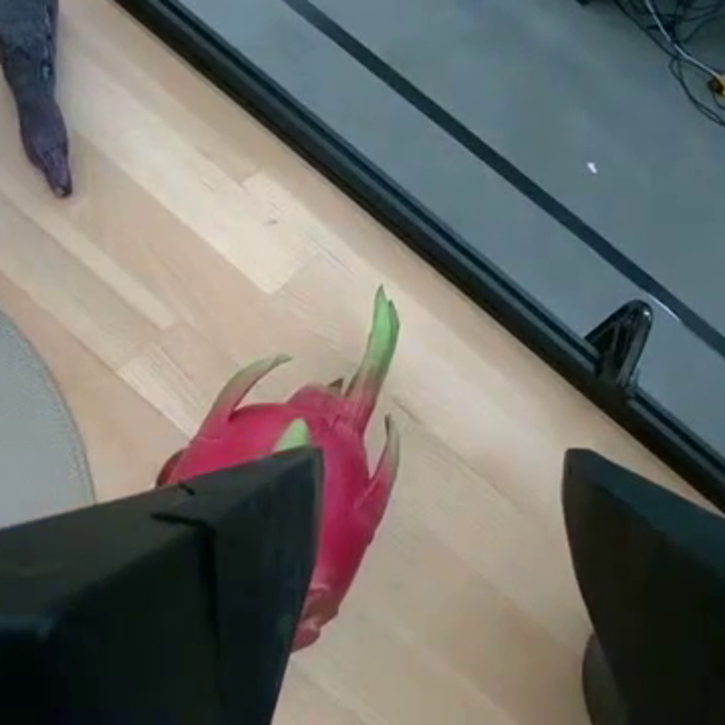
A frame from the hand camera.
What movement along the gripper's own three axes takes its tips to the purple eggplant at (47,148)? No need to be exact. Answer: 20 cm to the left, then 4 cm up, then 27 cm forward
